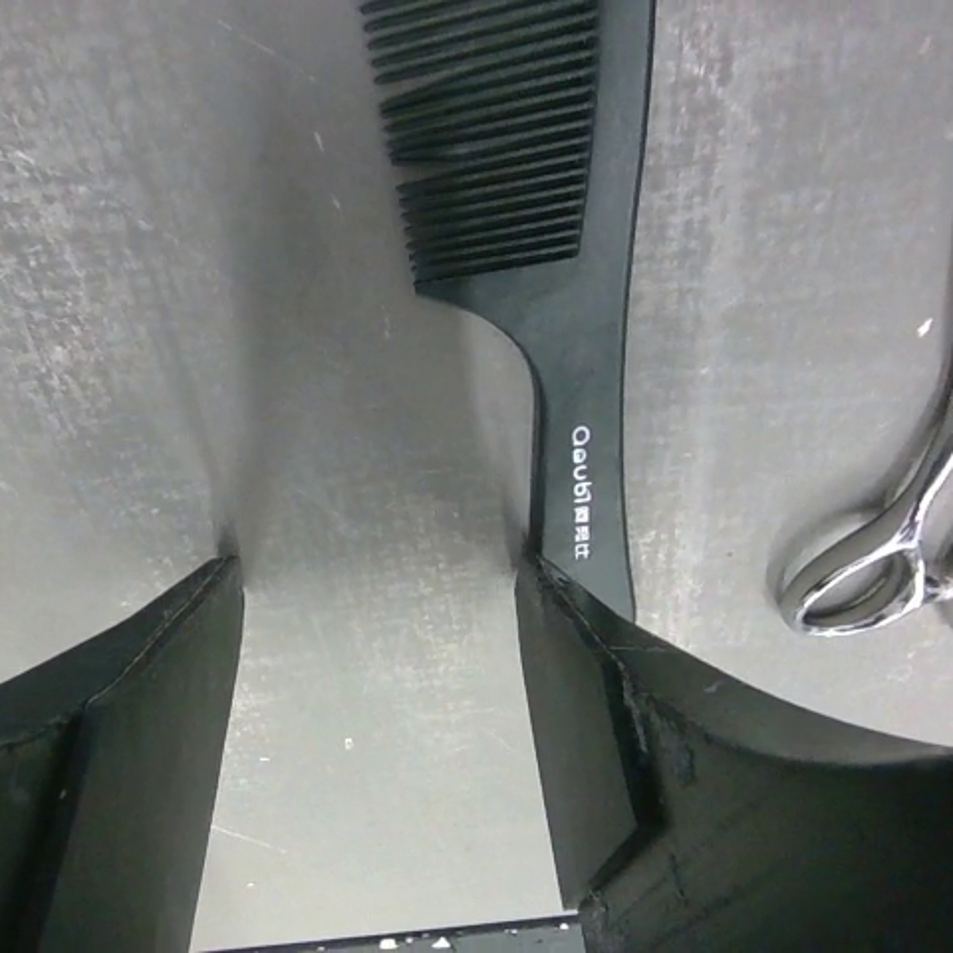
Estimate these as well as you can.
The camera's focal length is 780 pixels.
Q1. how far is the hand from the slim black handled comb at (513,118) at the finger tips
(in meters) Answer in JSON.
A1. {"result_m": 0.083}

